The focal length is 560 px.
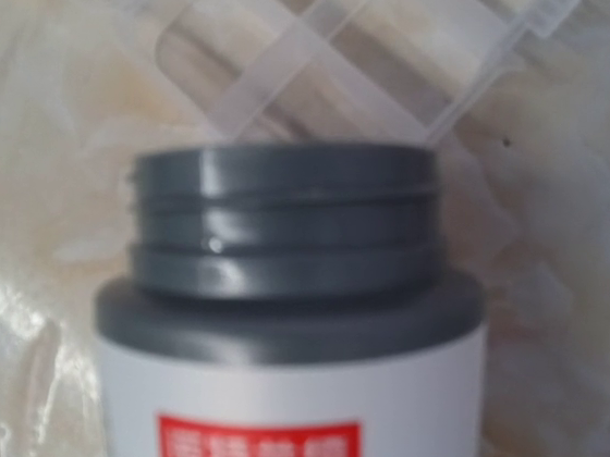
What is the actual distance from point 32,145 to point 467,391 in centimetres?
11.2

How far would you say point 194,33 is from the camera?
0.12 m

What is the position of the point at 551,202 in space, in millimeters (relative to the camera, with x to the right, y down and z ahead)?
(51, -5, 110)

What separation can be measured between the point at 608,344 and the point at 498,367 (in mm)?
24

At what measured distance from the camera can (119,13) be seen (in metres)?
0.12

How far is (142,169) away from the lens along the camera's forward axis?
7.1cm

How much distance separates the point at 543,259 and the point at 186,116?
8.1 centimetres

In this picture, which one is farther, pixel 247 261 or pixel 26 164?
pixel 26 164

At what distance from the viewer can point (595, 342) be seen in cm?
10.7

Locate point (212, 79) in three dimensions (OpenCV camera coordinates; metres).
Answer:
(-0.020, -0.033, 0.119)

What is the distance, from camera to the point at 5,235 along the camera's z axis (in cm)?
12.2

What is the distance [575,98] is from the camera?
110 millimetres

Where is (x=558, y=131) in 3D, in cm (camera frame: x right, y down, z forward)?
(5.3, -2.0, 11.0)

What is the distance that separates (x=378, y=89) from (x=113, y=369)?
0.08 meters

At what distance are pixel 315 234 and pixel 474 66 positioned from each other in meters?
0.07

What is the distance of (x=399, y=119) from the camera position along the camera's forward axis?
114 millimetres

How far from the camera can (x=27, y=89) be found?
0.12m

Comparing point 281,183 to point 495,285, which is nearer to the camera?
point 281,183

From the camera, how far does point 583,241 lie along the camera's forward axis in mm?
109

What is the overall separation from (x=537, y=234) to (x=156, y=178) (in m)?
0.08
